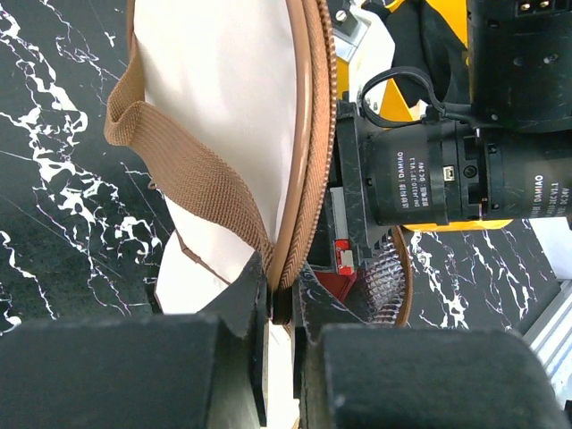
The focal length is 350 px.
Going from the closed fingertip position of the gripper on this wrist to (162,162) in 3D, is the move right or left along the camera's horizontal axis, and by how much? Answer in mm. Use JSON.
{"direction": "left", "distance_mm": 53}

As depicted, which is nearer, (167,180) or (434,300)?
(167,180)

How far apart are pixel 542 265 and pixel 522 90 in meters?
0.606

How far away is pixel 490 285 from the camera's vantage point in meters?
0.533

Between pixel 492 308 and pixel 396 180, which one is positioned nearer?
pixel 396 180

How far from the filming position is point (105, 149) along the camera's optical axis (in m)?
0.336

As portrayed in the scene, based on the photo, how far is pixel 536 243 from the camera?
602mm

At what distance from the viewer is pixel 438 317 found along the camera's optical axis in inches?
18.73

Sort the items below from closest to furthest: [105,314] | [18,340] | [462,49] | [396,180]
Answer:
[18,340] < [396,180] < [105,314] < [462,49]

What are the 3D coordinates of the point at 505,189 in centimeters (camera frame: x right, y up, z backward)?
(10.0, 1.3, -15.8)

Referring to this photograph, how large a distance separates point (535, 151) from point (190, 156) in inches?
5.82

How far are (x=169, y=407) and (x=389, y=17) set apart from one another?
471mm

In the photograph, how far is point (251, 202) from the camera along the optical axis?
11.7cm

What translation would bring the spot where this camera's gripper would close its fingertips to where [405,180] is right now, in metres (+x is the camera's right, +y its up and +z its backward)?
(0.062, 0.038, -0.028)

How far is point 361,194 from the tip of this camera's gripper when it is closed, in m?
0.057

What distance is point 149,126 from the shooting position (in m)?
0.155

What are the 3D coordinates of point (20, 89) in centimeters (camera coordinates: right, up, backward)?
(-24.4, 11.7, -31.5)

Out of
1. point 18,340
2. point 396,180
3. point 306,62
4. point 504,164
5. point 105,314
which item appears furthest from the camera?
point 105,314

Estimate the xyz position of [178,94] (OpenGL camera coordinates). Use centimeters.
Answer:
(-4.7, 5.4, -15.1)

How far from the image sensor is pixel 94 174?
12.91 inches

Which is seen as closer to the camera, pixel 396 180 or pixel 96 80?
pixel 396 180

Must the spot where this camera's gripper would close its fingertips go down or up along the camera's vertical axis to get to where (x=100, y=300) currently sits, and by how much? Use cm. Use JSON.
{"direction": "down", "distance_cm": 5.6}

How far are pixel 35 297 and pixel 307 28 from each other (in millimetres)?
324

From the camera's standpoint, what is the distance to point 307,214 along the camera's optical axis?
93mm

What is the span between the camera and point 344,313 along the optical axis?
0.085m

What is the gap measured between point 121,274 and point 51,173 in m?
0.111

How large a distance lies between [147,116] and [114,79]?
0.245 m
